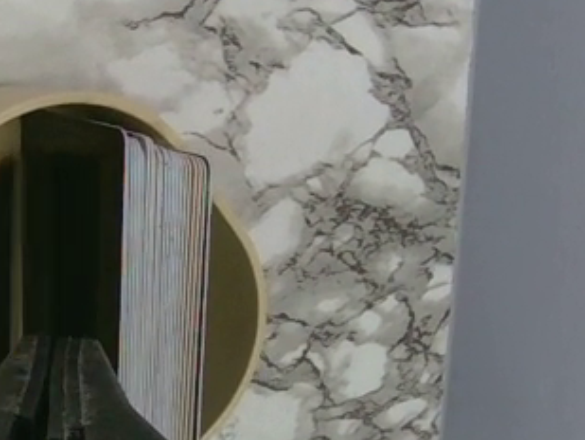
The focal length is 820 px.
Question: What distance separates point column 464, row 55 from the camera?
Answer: About 0.304 m from the camera.

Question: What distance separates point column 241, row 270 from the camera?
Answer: About 0.233 m from the camera.

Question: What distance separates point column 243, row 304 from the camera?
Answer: About 0.233 m from the camera.

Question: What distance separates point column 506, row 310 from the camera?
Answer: About 0.353 m from the camera.

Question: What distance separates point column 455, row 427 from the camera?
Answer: About 0.378 m from the camera.

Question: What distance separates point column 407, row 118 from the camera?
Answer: About 0.294 m from the camera.

